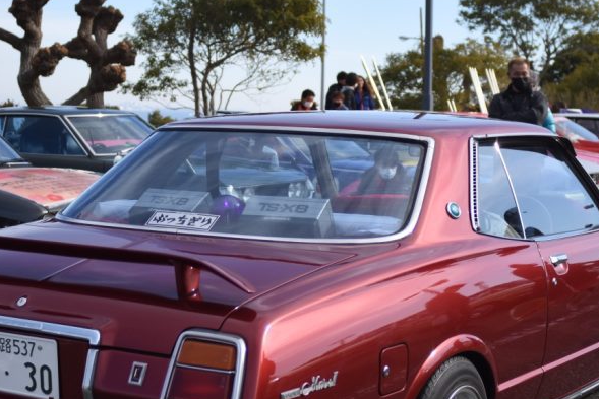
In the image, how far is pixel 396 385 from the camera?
3325 millimetres

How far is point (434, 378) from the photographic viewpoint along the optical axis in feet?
11.5

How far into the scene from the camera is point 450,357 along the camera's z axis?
3.59 m

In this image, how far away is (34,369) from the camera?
10.5ft

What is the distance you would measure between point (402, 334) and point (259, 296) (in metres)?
0.50

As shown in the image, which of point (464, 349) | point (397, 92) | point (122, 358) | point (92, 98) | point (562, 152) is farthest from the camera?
point (397, 92)

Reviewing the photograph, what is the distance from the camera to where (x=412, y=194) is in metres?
3.90

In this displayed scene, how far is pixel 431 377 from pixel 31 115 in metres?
9.67

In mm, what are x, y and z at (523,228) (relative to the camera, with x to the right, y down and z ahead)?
(857, 113, 4342)

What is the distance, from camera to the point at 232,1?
34128 mm

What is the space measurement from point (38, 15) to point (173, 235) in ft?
100

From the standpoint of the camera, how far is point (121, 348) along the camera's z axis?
3.06 meters

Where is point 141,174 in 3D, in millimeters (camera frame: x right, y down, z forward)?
(-594, -96, 4287)

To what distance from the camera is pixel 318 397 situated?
3.06m

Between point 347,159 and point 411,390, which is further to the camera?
point 347,159

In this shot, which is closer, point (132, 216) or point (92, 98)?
point (132, 216)

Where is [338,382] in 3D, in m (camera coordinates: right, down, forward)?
(0.11, 0.50, 3.12)

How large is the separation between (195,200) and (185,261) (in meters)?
1.03

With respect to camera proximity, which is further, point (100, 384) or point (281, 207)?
point (281, 207)

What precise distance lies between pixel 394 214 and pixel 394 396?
73 cm

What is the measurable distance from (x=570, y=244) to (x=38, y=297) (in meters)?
2.27

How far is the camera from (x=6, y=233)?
4011mm

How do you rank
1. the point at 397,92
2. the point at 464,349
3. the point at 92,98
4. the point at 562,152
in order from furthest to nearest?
the point at 397,92 > the point at 92,98 > the point at 562,152 > the point at 464,349
